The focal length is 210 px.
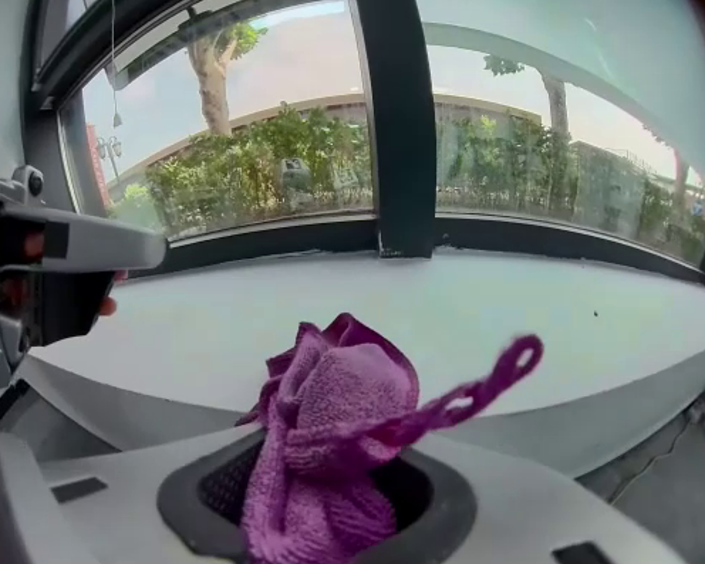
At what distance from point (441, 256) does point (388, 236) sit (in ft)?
0.289

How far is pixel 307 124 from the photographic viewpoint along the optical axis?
0.354 meters

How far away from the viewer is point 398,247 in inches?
12.13

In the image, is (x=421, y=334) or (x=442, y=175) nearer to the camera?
(x=421, y=334)

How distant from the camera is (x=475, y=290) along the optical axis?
22.7 cm

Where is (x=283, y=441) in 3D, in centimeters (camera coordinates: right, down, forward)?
(-2.6, 6.3, 6.8)

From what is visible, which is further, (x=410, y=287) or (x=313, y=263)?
(x=313, y=263)

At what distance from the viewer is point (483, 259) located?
0.312 metres

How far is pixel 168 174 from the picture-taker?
14.61 inches

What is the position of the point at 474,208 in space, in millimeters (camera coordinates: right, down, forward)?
(234, -145, 393)

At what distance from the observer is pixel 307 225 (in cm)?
34.0

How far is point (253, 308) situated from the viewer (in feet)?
0.702

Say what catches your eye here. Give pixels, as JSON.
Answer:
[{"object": "crumpled purple terry cloth", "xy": [330, 439]}]

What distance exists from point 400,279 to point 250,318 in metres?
0.173

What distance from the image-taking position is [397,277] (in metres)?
0.261

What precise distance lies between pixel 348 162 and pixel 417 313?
1.049 feet

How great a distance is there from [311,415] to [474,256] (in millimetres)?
335

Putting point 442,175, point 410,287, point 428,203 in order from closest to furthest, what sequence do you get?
point 410,287
point 428,203
point 442,175
